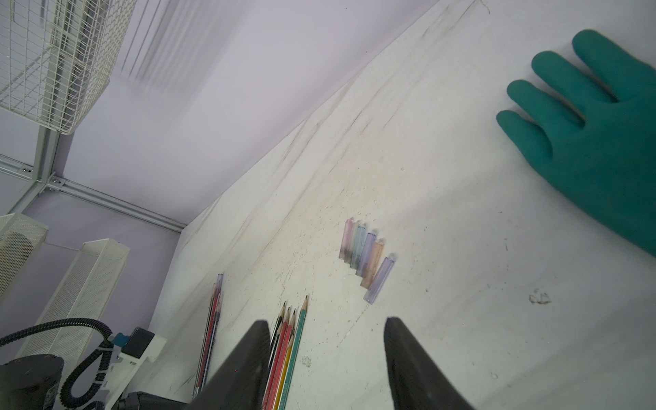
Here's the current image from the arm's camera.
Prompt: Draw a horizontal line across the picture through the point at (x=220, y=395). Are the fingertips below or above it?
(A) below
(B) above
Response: B

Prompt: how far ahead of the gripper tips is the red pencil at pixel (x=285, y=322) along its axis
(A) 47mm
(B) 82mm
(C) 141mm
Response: C

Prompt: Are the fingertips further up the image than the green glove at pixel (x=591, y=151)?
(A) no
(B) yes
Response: A

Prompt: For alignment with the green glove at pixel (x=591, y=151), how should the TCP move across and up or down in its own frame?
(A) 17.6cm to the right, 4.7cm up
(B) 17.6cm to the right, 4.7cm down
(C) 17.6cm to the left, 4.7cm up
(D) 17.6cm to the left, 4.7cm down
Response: A

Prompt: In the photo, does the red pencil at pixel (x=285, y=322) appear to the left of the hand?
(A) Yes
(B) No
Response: A

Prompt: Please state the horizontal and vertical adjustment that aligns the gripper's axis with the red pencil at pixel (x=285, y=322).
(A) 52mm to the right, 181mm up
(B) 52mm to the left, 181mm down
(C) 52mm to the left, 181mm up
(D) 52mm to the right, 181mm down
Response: B

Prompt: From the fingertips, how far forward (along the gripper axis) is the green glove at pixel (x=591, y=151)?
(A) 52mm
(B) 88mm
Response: B

